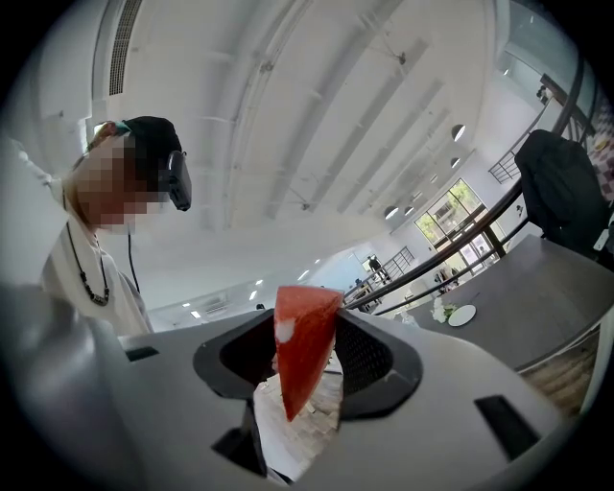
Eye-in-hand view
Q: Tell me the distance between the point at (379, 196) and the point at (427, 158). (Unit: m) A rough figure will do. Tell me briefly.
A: Estimated: 1.8 m.
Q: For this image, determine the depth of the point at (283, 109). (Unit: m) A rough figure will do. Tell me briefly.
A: Approximately 1.3 m.
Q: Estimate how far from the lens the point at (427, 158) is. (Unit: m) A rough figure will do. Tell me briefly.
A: 3.1 m.
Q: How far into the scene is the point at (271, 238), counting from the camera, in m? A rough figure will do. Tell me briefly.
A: Depth: 2.8 m.
